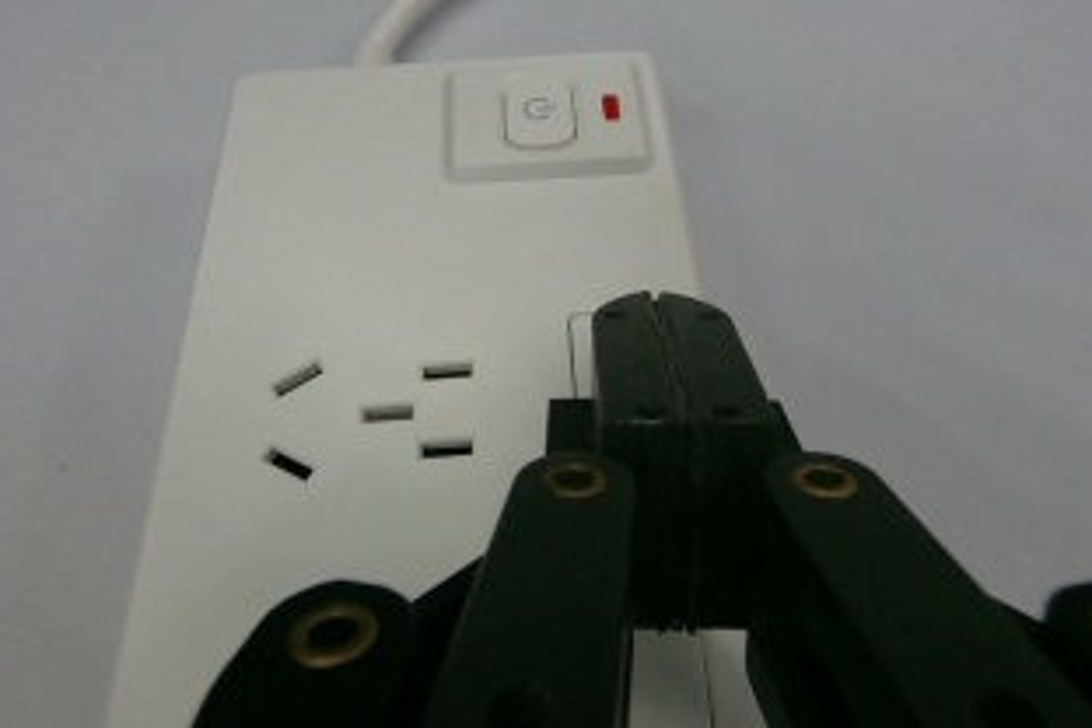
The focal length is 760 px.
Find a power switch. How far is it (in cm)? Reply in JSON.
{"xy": [537, 96], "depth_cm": 14.5}
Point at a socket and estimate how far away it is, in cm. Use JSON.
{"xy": [418, 243], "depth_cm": 13.0}
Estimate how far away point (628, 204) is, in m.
0.134
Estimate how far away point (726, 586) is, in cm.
7.1
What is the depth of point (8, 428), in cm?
13.8
